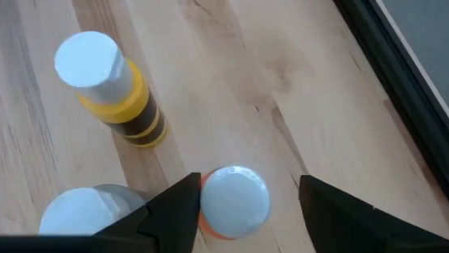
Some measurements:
(1) How far to the left or right of where the gripper is pointing is the yellow-and-black bottle seen at (113, 89)?
Options: left 6.1 cm | right 6.1 cm
Solution: left 6.1 cm
(2) Current distance from fingertips to the orange bottle seen at (232, 202) (centimetres)?
Solution: 1.6 cm
(3) In image space from the wrist cam, does the gripper go up or down toward the yellow-and-black bottle seen at (113, 89)?
Options: down | up
Solution: up
(4) How far does the hand need to go straight ahead to be even with the yellow-and-black bottle seen at (113, 89)?
Options: 2.2 cm | 4.2 cm
Solution: 2.2 cm
